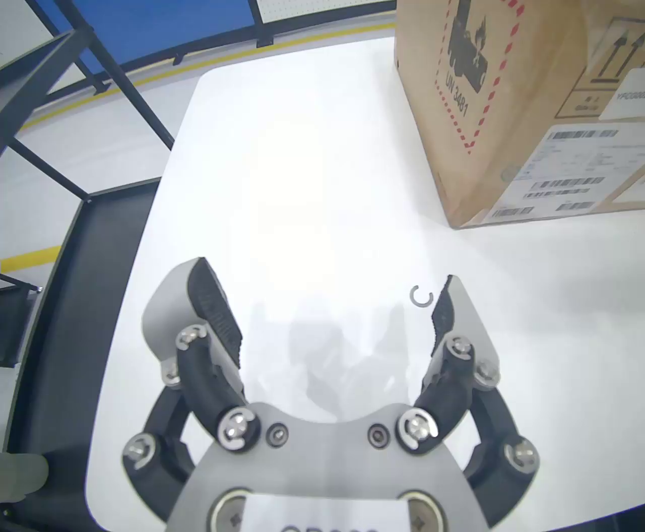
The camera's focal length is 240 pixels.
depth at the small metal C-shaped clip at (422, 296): 188 millimeters
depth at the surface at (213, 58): 1775 millimeters
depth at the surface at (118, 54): 1683 millimeters
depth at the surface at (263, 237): 236 millimeters
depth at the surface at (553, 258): 189 millimeters
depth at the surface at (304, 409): 160 millimeters
